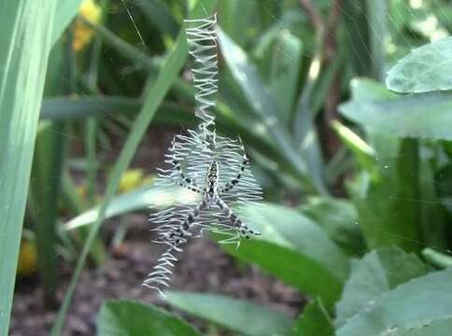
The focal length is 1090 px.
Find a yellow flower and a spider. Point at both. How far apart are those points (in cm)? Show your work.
Yellow flower: at (26, 259), depth ≈ 60.0 cm
Spider: at (210, 199), depth ≈ 35.0 cm
Offset in the image plane ≈ 11.3 cm
Depth offset = 60.0 - 35.0 = 25.0 cm
Distance = √(offset in the image plane² + depth offset²) = √(11.3² + 25.0²) = 27.4 cm
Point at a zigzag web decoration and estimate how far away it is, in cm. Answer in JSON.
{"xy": [202, 168], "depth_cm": 35.8}
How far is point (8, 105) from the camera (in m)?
0.271
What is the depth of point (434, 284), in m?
0.302
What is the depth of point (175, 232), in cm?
36.1
